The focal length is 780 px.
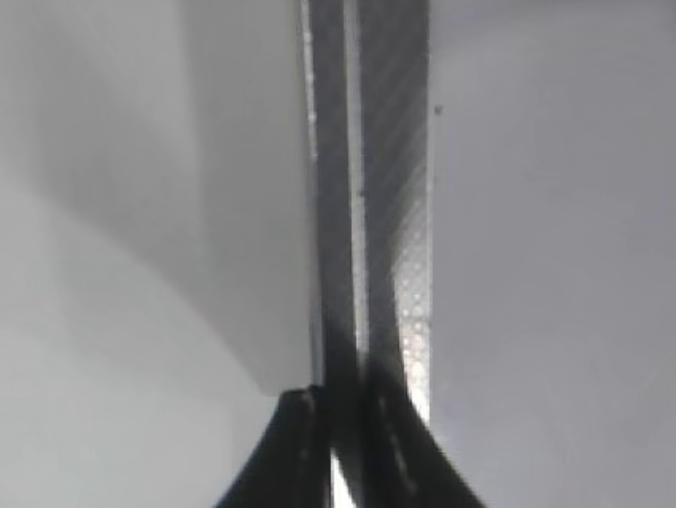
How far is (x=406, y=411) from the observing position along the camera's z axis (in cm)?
10.8

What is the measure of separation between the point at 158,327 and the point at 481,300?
4.9cm

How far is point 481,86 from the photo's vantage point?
10.4 cm

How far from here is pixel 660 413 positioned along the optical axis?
127 mm

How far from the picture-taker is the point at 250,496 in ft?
0.284

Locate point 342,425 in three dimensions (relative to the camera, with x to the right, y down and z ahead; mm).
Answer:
(1, 26, 121)

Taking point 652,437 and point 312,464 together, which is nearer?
point 312,464

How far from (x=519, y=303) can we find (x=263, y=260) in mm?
39

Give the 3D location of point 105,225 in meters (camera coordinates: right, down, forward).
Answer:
(-0.034, -0.004, 0.114)

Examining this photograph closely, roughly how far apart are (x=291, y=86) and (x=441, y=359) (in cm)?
4.7

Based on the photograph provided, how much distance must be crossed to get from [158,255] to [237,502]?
4.3 centimetres

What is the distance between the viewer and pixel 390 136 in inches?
4.15

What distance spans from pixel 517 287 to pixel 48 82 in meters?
0.072

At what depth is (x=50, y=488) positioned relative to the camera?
132 mm

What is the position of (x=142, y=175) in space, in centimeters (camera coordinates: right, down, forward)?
(-2.8, -1.1, 11.1)

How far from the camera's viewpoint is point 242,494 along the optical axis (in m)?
0.087

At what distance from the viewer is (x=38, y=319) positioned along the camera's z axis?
0.390ft

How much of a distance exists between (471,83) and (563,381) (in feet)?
0.164

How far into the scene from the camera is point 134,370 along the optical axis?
0.124 metres

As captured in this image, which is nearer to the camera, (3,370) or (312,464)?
(312,464)
